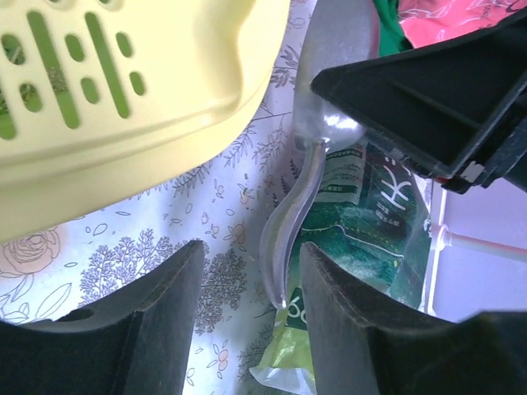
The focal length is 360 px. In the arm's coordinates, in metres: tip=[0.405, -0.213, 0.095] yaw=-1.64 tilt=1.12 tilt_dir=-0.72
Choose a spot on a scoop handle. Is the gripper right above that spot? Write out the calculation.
Scoop handle: at (282, 225)
Going straight down, the gripper lands at: (138, 226)
Error right in the image ≈ 0.037 m
Error up in the image ≈ 0.003 m
Image right, in the arm's axes = (cos(yaw), sin(yaw)) = (cos(-1.64), sin(-1.64)) = (-0.069, -0.998)
Image up, in the arm's axes = (-sin(yaw), cos(yaw)) = (0.998, -0.069)
Move = error right * image right + error up * image up = 0.037 * (-0.069, -0.998) + 0.003 * (0.998, -0.069) = (0.000, -0.037) m
New position = tip + move = (0.405, -0.213) + (0.000, -0.037) = (0.405, -0.250) m
Distance to move = sqrt(0.000^2 + (-0.037)^2) = 0.037 m
Lined up (within 0.02 m)? 0.037 >= 0.02, so no
